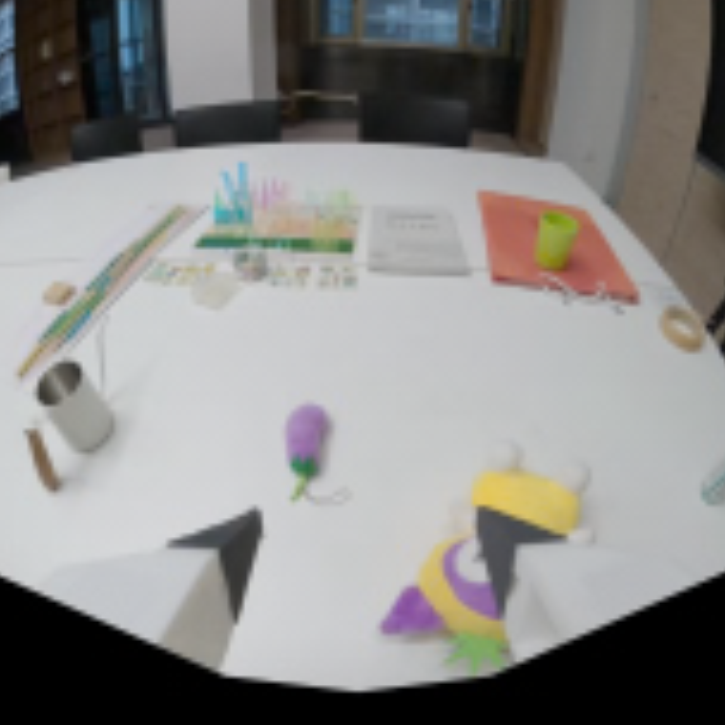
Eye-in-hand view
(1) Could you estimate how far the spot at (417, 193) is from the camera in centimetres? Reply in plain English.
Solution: Its depth is about 92.3 centimeters.
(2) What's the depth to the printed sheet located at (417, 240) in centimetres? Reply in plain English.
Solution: It's 72.9 centimeters away.
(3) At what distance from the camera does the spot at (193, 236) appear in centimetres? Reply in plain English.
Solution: Roughly 76.8 centimeters from the viewpoint.
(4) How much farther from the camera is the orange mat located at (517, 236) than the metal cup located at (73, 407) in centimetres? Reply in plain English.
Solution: About 39.1 centimeters.
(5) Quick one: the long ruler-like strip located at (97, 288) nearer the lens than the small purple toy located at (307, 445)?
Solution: No
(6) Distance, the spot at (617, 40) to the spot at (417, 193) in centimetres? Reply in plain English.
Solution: Best guess: 247.7 centimeters.
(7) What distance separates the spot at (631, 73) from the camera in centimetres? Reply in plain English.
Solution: 181.9 centimeters or so.
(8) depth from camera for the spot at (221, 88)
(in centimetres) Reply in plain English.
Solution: It's about 224.5 centimeters away.
